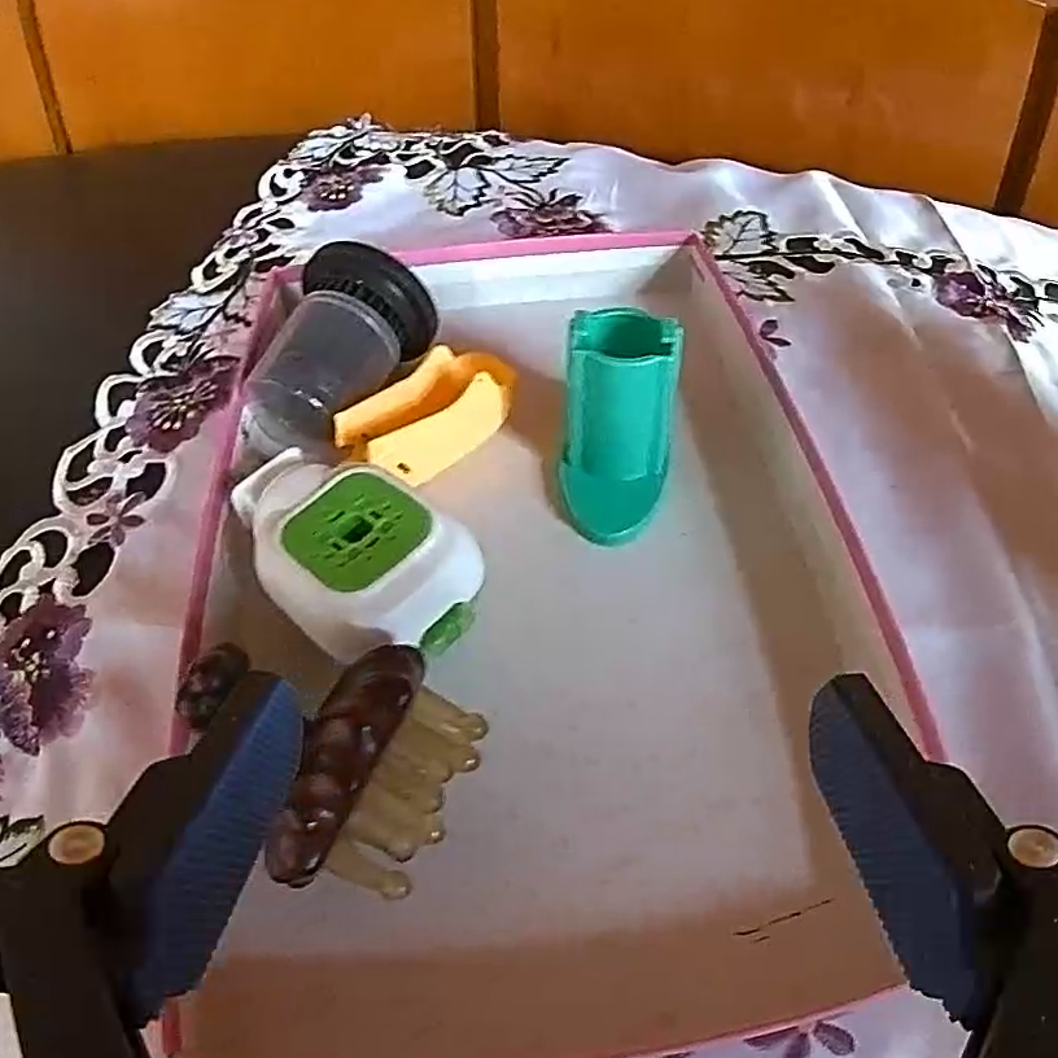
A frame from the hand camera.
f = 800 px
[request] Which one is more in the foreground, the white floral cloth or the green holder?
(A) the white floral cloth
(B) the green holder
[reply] (B)
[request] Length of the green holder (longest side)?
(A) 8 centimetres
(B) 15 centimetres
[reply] (A)
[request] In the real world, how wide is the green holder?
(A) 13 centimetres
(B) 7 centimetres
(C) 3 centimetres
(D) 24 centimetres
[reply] (C)
